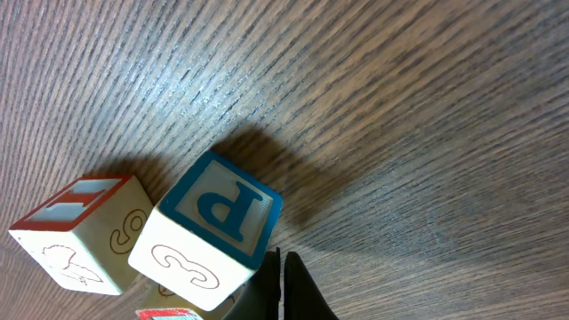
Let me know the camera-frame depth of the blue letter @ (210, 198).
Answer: approx. 7.9 centimeters
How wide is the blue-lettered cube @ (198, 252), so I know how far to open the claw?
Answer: approx. 3.0 centimeters
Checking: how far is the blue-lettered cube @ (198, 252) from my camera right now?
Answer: approx. 7.4 centimeters
